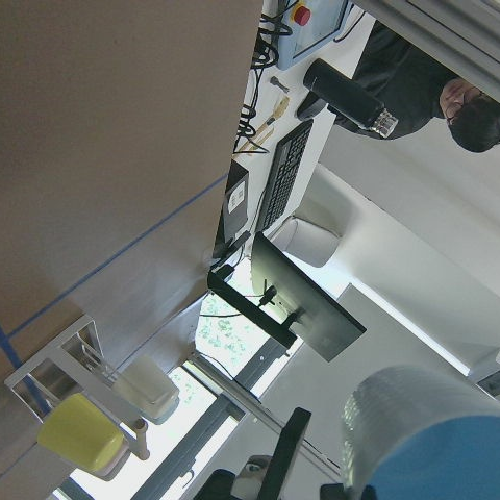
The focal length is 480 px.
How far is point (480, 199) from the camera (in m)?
2.46
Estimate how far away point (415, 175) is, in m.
2.53
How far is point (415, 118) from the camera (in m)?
1.74
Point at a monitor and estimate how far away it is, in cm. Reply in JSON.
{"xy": [318, 320], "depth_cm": 115.2}
